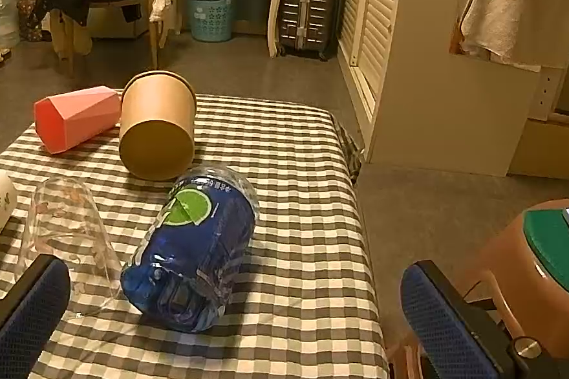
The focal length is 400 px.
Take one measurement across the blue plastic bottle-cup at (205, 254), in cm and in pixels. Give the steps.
Actual size ~ 6.3 cm
Edge pixels: (154, 224), (238, 274)
Apparent size = sqrt((238 - 154)**2 + (274 - 224)**2) = 98 px
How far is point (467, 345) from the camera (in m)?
0.068
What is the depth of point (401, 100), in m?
1.246
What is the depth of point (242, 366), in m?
0.218
